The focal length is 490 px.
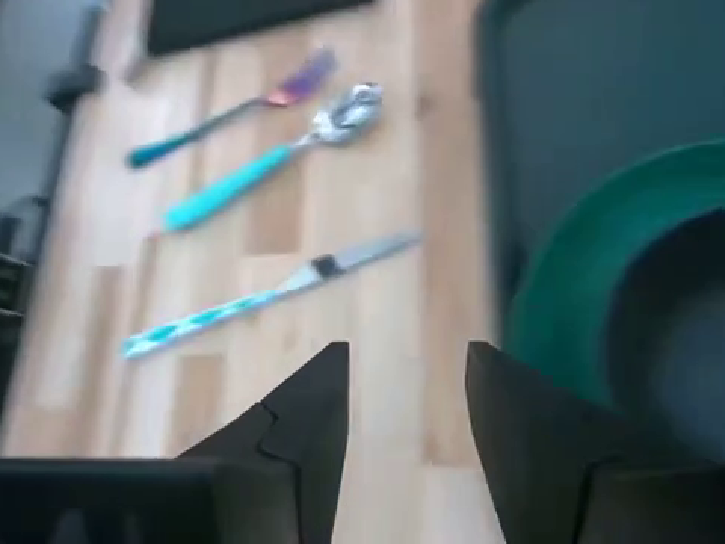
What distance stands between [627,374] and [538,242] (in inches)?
4.36

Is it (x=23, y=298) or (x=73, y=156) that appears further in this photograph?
(x=73, y=156)

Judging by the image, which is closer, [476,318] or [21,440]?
[476,318]

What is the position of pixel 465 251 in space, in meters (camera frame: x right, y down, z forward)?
(0.071, -0.014, 0.340)

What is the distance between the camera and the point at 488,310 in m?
0.320

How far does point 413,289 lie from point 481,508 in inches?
5.54

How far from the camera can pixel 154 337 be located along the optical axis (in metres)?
0.361

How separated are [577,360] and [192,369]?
0.840 feet

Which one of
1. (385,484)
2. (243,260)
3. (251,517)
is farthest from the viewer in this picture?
(243,260)

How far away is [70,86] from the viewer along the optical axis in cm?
47.5

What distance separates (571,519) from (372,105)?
1.214 feet

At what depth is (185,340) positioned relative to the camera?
0.359m

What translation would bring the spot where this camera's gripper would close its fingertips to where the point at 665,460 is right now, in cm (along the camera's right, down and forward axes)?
(2.7, 0.4, -5.0)

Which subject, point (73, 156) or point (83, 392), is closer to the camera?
point (83, 392)

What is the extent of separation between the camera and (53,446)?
13.81 inches

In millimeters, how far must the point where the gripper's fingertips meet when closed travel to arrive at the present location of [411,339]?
220

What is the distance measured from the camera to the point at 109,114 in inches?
18.21

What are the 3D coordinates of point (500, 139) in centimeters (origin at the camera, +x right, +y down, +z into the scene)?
(9.9, -9.5, 35.4)

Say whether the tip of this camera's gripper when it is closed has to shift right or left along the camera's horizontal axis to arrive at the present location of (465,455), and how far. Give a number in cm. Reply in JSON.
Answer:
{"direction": "right", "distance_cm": 5.2}

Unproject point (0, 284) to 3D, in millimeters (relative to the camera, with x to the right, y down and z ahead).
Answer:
(-279, 10, 375)

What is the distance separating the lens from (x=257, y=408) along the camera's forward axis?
74mm

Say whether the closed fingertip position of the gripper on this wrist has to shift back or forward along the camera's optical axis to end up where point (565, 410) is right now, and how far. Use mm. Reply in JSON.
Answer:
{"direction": "back", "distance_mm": 36}

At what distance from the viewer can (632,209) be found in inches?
11.88

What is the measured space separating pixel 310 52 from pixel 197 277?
0.222 m

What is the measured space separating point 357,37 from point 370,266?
217mm

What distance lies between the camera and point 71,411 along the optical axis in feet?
1.174

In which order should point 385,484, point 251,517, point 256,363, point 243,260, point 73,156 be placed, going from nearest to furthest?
1. point 251,517
2. point 385,484
3. point 256,363
4. point 243,260
5. point 73,156
